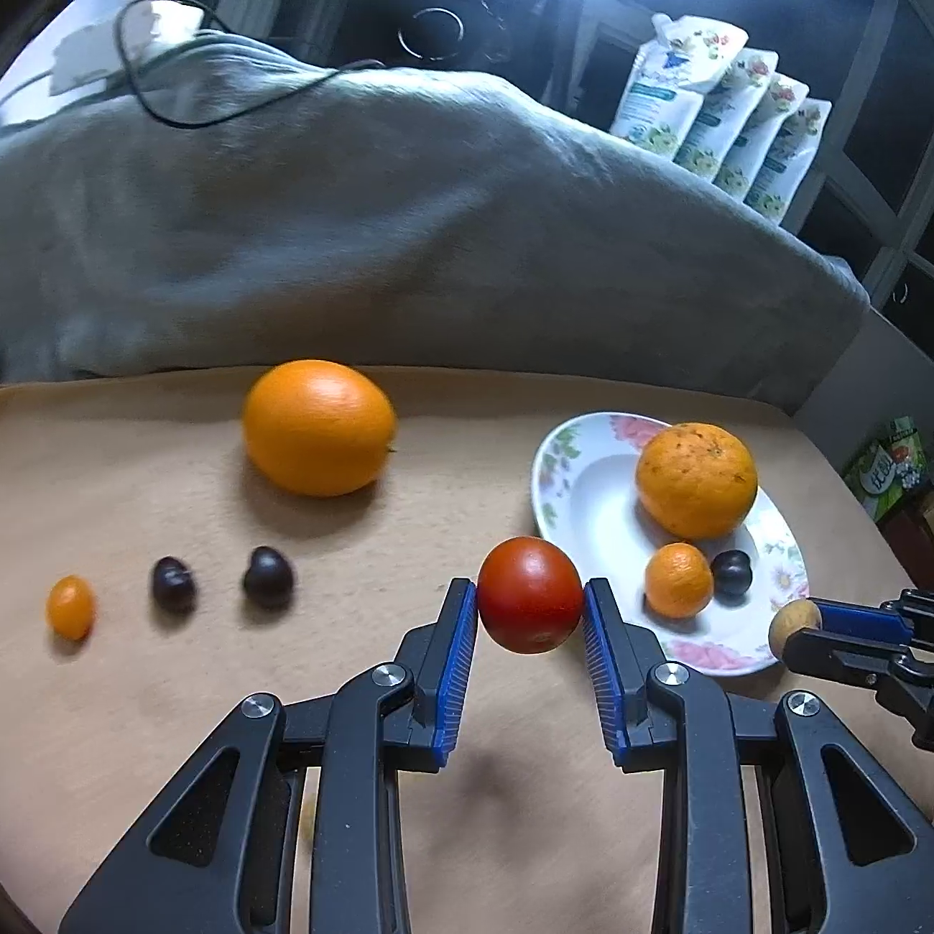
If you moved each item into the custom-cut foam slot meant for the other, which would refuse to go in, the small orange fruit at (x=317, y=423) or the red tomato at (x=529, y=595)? The small orange fruit.
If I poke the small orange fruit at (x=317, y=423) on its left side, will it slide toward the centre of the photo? Yes.
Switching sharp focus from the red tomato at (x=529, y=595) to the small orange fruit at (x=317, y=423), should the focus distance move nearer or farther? Farther.
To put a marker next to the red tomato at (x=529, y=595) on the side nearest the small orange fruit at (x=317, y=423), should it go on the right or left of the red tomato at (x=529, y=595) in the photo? Left.
